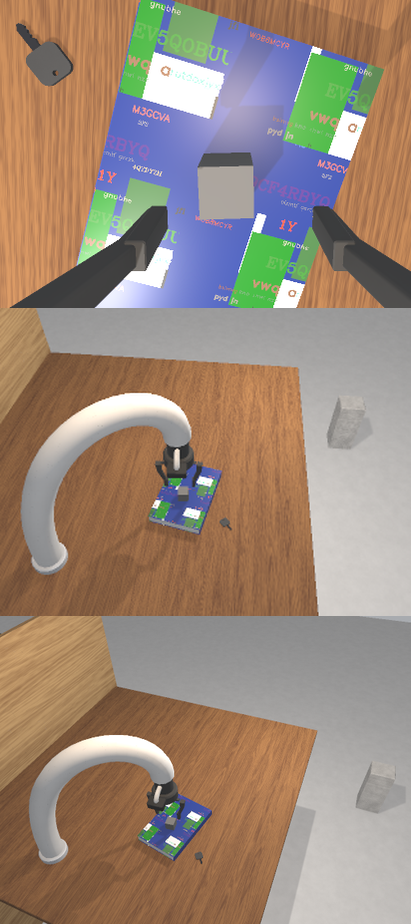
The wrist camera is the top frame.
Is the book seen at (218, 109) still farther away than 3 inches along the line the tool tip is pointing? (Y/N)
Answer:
N.
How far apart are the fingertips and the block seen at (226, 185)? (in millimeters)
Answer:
25 millimeters.
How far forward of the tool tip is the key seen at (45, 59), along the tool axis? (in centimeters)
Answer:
7.1 centimeters.
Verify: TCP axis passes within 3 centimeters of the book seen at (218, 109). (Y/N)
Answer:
N.
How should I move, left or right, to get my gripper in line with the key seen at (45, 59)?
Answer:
Left.
